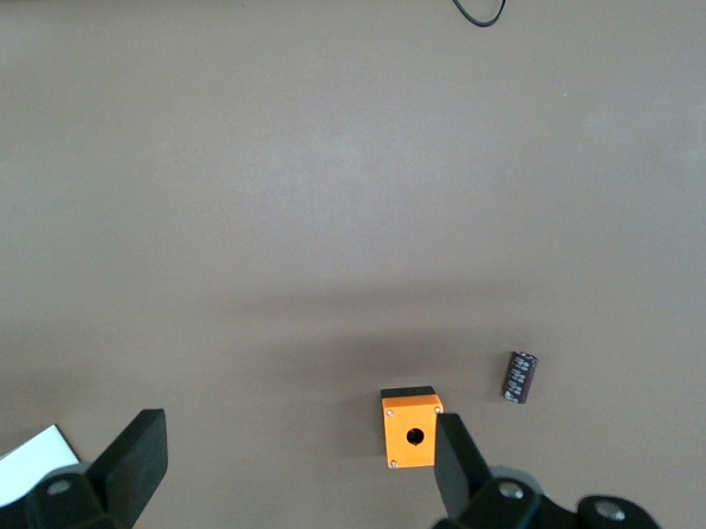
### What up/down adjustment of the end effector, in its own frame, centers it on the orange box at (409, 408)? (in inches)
6.7 inches down

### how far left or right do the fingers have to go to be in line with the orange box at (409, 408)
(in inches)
4.1 inches right

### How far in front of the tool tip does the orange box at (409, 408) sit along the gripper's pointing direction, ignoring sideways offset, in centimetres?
37.4 centimetres

